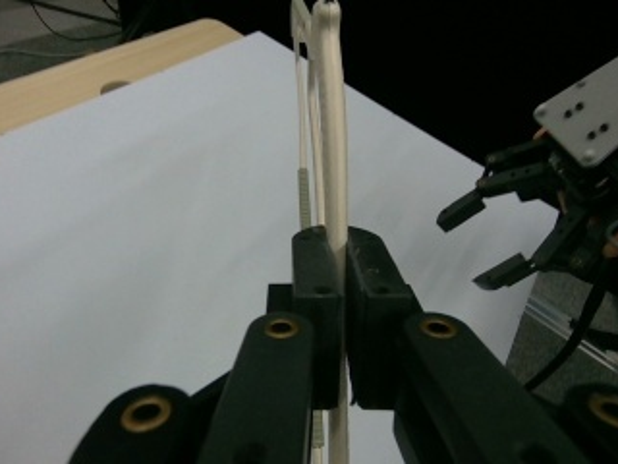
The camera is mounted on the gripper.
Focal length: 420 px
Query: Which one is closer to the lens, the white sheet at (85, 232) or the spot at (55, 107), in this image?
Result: The white sheet at (85, 232)
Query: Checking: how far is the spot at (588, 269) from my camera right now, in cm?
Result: 28.3 cm
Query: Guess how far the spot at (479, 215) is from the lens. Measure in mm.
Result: 498 mm
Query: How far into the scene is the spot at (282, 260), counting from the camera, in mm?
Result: 386 mm
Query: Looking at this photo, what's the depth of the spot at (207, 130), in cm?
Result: 46.9 cm
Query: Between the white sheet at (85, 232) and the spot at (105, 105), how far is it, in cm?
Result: 17.5 cm
